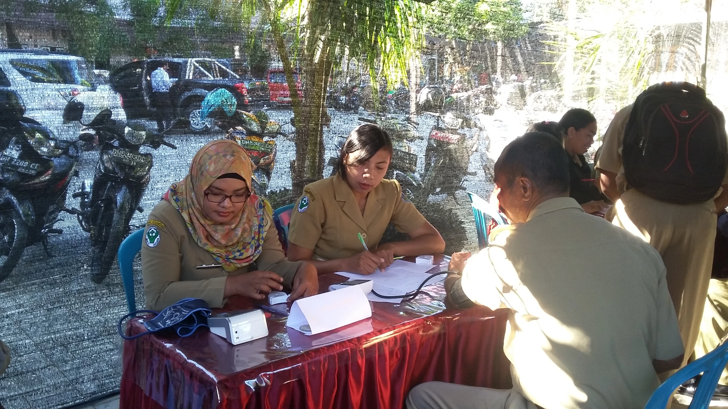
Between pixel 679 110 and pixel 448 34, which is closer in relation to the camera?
pixel 679 110

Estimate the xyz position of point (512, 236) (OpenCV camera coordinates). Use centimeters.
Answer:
(39, 8, 136)

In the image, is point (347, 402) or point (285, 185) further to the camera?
point (285, 185)

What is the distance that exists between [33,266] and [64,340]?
37 centimetres

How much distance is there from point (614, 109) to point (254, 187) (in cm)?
356

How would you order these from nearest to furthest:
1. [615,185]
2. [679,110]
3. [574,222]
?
[574,222], [679,110], [615,185]

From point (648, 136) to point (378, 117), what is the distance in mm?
1559

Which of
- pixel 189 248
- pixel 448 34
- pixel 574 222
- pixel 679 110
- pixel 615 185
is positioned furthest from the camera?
pixel 448 34

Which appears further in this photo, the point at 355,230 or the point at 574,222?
the point at 355,230

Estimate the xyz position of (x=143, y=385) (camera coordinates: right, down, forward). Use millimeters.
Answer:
(-614, 506, 1455)

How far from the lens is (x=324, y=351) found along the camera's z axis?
53.0 inches

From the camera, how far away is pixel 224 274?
1976 millimetres

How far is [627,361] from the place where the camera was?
4.20 feet

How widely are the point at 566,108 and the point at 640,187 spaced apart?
7.46ft

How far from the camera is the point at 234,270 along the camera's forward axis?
2012 mm

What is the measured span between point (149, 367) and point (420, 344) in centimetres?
77

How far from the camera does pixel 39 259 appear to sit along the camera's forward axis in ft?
7.17

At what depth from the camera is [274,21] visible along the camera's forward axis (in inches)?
107

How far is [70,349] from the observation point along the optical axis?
232cm

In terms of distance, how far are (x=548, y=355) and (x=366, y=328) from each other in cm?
50

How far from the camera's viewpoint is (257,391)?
121 centimetres

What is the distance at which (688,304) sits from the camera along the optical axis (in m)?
2.39

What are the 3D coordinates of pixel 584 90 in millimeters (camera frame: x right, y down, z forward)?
(1916, -989, 4535)
